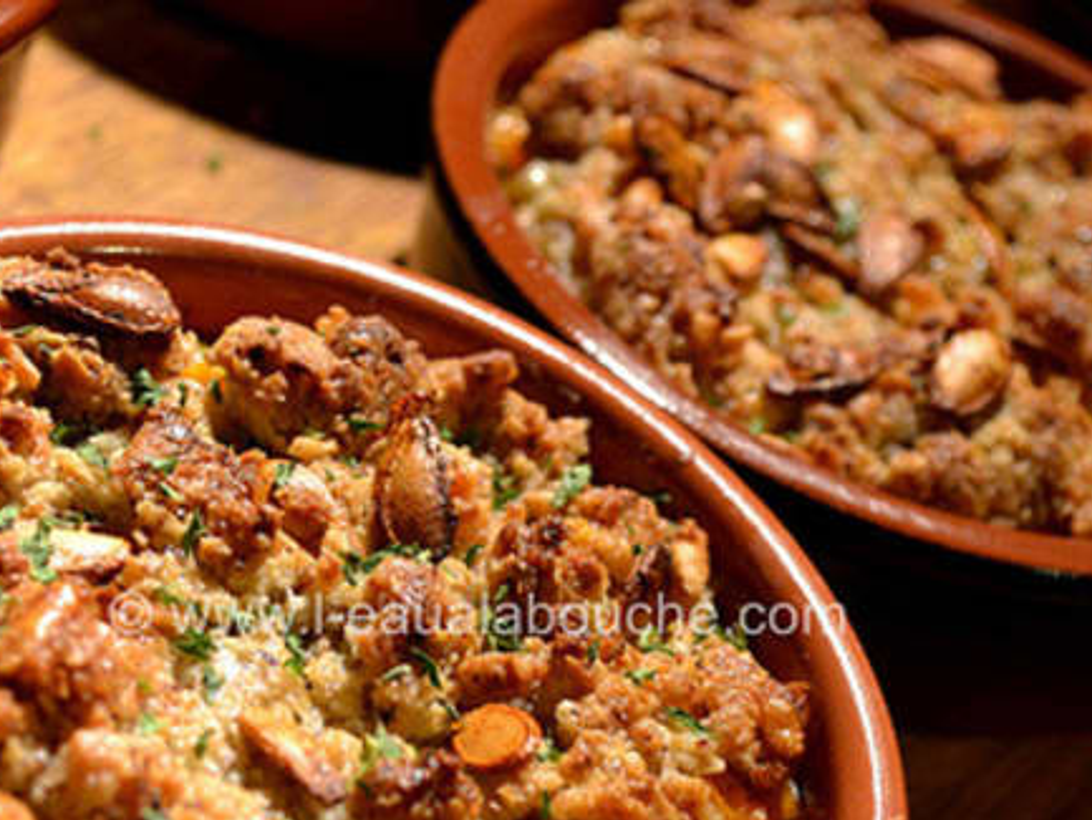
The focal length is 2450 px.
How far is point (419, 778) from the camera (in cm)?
27.3
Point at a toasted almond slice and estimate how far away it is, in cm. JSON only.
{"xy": [296, 753], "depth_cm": 27.1}
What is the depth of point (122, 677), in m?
0.27
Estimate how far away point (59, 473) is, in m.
0.29
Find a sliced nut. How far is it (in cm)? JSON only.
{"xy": [97, 298], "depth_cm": 30.0}
